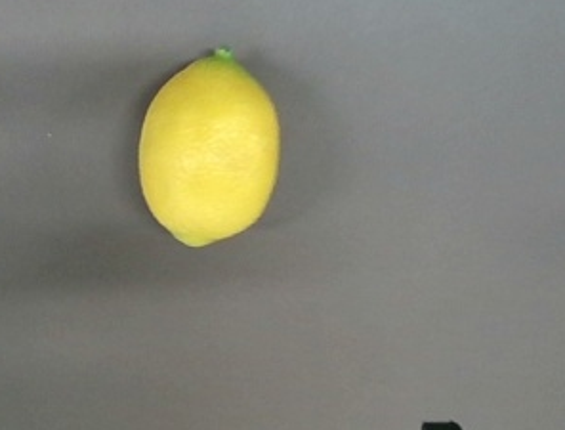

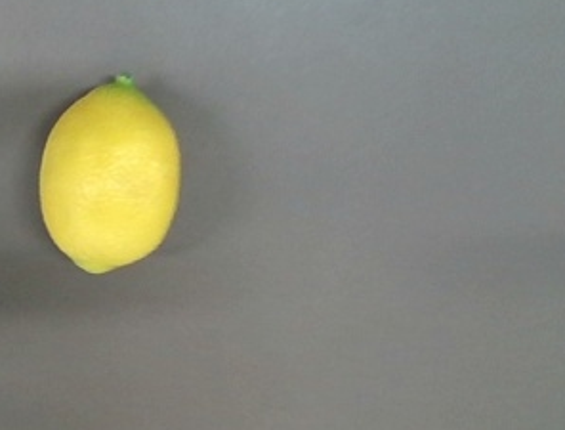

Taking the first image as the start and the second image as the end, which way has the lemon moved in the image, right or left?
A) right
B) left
B)
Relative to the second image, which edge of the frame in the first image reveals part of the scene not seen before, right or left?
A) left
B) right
A)
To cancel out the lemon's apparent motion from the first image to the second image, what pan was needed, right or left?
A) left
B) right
A)
